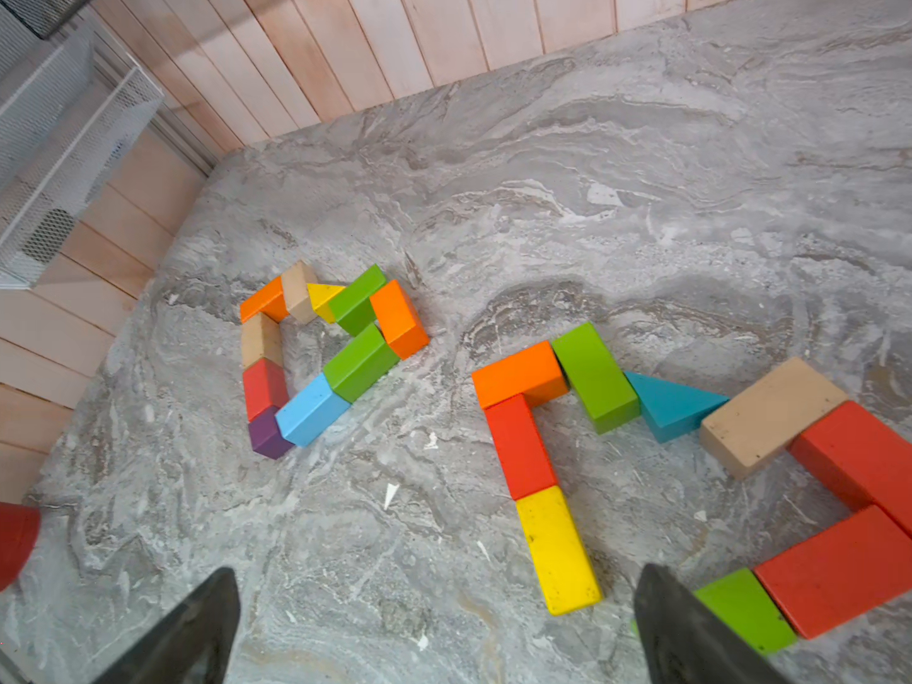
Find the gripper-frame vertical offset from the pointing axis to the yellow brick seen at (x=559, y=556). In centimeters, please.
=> The gripper should go 11.4 cm down.
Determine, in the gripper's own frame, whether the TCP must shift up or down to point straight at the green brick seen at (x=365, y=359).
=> To aim directly at the green brick seen at (x=365, y=359), the end effector must shift, in its own frame, down.
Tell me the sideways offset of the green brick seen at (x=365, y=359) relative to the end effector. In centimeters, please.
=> 6.7 cm to the left or so.
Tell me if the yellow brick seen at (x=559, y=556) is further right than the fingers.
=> Yes.
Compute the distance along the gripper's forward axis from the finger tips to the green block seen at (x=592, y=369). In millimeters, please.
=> 178 mm from the fingertips.
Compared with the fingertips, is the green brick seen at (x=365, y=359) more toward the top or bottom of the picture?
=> The green brick seen at (x=365, y=359) is nearer the top of the picture than the fingertips.
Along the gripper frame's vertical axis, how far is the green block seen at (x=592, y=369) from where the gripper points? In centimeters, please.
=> The up/down move of the end effector in its own frame that lines it up with the green block seen at (x=592, y=369) is 4.5 cm down.
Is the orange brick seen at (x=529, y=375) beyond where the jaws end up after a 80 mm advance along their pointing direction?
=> Yes.
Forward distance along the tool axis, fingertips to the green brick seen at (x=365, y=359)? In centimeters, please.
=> 25.8 cm along the approach axis.
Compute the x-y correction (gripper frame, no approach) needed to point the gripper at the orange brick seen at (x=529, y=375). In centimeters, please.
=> It's 5.9 cm to the right and 5.7 cm down.
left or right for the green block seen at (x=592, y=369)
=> The green block seen at (x=592, y=369)? right.
